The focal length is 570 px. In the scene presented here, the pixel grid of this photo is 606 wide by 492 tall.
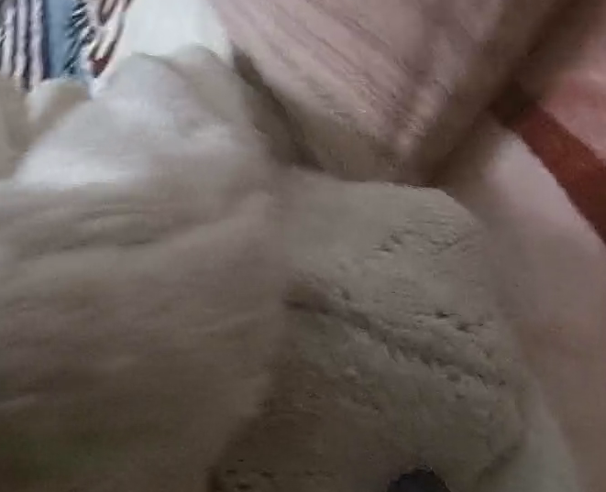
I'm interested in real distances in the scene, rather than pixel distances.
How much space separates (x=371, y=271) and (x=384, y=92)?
0.050 m

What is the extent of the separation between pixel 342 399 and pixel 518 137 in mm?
81

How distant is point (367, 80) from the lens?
0.463 feet

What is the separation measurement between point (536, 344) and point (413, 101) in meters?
0.064

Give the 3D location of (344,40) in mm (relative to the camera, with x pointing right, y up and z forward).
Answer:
(13, 53, 141)

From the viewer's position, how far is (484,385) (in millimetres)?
114

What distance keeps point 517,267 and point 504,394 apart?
0.032 m

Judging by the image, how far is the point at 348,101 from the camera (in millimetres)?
148

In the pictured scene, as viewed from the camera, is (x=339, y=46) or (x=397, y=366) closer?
(x=397, y=366)

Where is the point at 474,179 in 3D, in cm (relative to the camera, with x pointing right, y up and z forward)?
(4.7, 1.8, 14.6)

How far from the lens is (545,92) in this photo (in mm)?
133

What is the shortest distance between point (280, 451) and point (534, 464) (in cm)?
6.2

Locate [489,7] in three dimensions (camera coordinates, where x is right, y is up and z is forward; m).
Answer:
(0.046, 0.055, 0.119)

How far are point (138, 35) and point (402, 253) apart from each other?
397 mm

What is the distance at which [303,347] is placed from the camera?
4.24 inches

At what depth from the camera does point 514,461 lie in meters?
0.122

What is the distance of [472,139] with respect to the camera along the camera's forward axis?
0.148 metres

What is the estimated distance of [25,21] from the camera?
969mm

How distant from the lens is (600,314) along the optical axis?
11.5 centimetres
